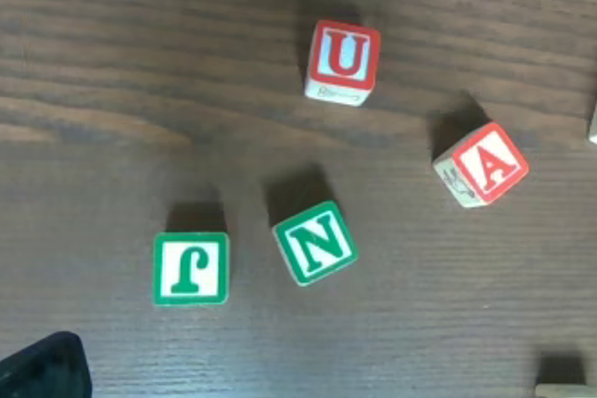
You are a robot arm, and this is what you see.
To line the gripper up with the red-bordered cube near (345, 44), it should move 1.2 cm left and 0.1 cm up.
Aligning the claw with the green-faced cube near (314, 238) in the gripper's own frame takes 2.5 cm left and 7.1 cm down.
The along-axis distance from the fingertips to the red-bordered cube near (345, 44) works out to 19.7 cm.
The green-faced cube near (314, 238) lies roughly 16.4 cm from the fingertips.
